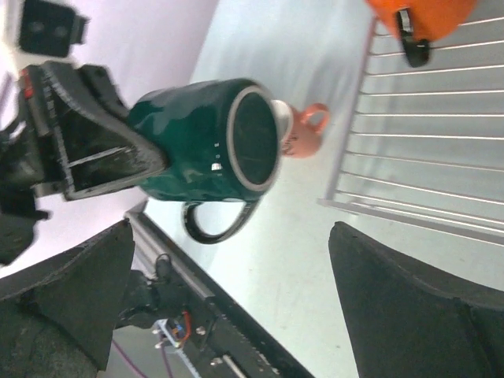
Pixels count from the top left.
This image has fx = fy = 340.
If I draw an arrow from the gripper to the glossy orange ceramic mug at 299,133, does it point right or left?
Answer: right
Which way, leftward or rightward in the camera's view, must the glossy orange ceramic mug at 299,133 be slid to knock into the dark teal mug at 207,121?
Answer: leftward
